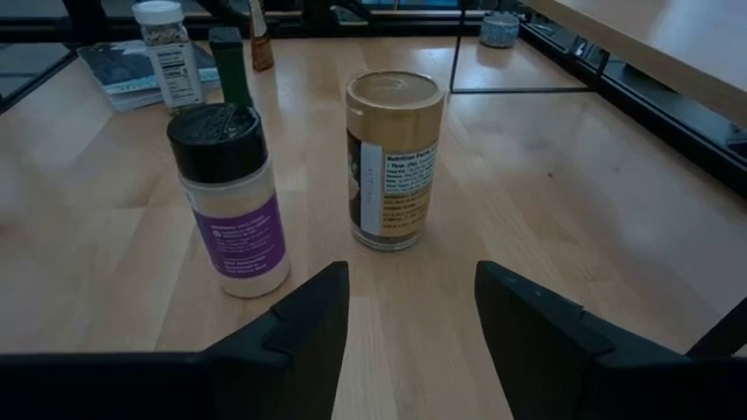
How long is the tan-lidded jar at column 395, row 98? ~120 millimetres
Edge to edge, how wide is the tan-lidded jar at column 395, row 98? ~54 millimetres
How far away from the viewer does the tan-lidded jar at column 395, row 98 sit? ~223 millimetres
